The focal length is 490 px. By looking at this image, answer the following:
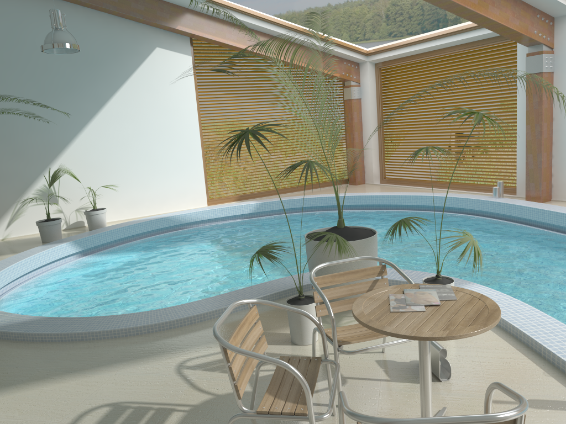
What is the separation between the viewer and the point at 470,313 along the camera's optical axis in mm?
2296

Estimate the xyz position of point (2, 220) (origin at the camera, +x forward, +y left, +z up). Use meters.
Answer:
(8.95, 5.12, -0.15)

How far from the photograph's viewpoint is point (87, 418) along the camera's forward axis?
2.97 m

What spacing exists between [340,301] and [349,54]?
963cm

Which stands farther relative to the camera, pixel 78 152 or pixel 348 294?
pixel 78 152

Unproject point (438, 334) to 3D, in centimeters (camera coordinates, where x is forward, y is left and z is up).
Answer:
(210, -67, -53)

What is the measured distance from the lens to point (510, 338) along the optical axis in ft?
11.7

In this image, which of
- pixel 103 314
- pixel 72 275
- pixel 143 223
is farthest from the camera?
pixel 143 223

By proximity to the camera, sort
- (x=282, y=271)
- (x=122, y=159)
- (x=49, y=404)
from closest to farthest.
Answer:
(x=49, y=404), (x=282, y=271), (x=122, y=159)

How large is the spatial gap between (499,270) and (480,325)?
13.6 feet

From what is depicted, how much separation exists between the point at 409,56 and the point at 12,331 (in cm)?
980

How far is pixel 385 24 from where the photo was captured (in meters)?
16.7

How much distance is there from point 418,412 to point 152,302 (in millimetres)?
3763

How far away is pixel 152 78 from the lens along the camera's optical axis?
10.1m

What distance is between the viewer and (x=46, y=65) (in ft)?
29.7

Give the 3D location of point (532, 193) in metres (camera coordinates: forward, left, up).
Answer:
(8.56, -4.35, 0.32)

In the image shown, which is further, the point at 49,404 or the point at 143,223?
the point at 143,223

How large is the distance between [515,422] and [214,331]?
130 centimetres

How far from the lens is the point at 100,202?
9.80 m

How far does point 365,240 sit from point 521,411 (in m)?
2.70

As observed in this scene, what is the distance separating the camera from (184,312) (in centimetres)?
438

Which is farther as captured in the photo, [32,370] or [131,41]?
[131,41]

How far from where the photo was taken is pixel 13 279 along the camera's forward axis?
668 cm
